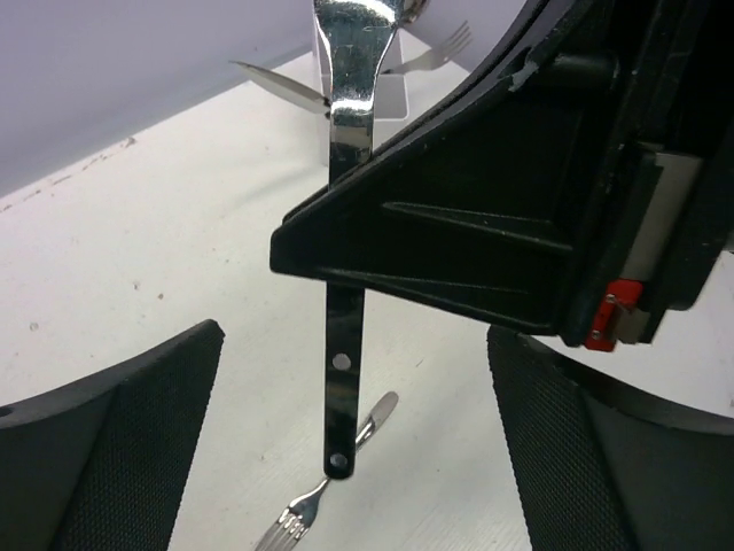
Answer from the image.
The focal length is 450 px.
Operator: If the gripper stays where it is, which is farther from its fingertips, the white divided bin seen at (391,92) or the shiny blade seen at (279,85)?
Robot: The white divided bin
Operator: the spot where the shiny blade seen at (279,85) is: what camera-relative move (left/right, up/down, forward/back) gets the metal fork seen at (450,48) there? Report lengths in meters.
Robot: Left: 0.167m, down: 0.056m, back: 0.042m
